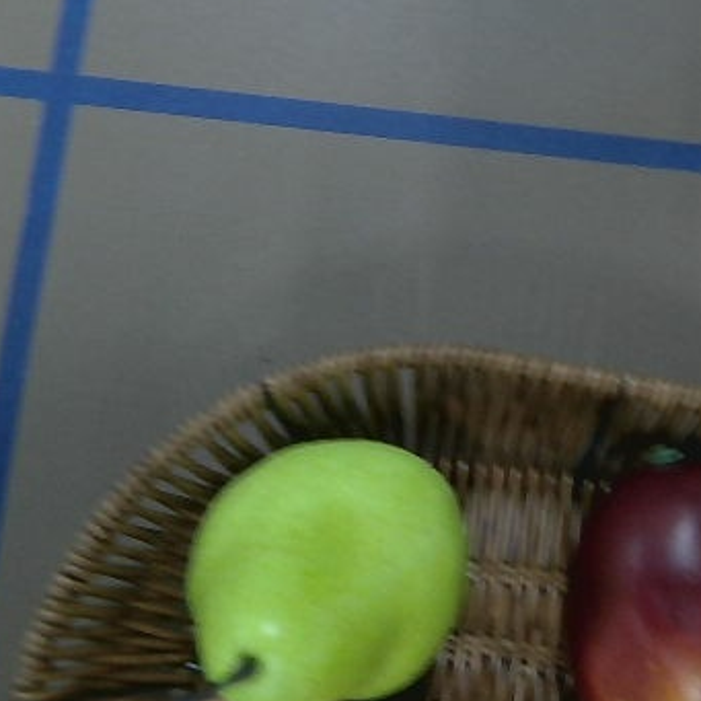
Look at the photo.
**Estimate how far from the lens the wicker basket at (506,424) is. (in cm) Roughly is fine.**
29 cm.

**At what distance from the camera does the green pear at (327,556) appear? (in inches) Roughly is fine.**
9 in.

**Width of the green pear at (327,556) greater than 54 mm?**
Yes.

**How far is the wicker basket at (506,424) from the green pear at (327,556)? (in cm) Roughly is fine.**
8 cm.

